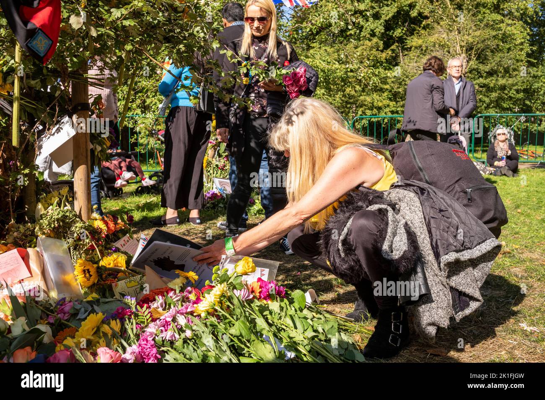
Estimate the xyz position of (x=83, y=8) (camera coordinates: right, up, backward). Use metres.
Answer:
(-0.78, 0.79, -2.09)

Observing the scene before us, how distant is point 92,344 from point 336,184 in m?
1.22

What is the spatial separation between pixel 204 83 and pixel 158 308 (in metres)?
1.20

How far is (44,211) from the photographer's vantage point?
2.68 metres

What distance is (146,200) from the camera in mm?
6824

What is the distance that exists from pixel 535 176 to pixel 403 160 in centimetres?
752

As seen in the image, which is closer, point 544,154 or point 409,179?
point 409,179

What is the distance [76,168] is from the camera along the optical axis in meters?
2.74

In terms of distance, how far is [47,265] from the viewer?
2314 mm

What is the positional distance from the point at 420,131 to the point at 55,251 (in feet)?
17.0

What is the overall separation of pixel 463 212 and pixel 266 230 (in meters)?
0.93

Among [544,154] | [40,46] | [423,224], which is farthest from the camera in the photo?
[544,154]

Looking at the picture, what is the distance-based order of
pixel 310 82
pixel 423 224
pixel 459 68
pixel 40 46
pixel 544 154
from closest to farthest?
pixel 40 46
pixel 423 224
pixel 310 82
pixel 459 68
pixel 544 154

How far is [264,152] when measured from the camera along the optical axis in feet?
15.8

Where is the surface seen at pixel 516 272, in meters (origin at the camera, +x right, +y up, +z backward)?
(1.72, -0.51, -3.57)

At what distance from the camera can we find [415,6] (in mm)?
21844

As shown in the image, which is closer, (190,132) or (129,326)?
(129,326)

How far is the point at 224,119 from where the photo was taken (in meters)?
4.16

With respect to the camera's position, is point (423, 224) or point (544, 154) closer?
point (423, 224)

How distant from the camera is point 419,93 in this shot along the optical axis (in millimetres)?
6309

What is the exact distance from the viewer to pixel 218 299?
86.0 inches

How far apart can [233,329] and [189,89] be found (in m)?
1.21

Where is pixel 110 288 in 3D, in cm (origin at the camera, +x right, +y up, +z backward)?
(-82, -45, -254)
